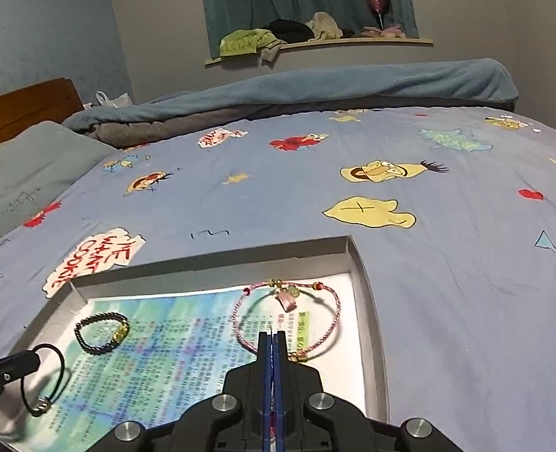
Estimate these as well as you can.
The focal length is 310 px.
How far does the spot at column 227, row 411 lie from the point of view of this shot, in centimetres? Its depth is about 7 centimetres.
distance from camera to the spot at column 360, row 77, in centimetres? 95 centimetres, roughly.
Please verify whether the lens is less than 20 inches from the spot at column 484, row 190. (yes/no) yes
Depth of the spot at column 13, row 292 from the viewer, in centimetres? Close to 33 centimetres.
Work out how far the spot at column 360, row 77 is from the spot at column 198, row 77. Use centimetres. Looks like 152 centimetres.
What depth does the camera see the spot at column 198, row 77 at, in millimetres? I'd estimate 2059 millimetres.
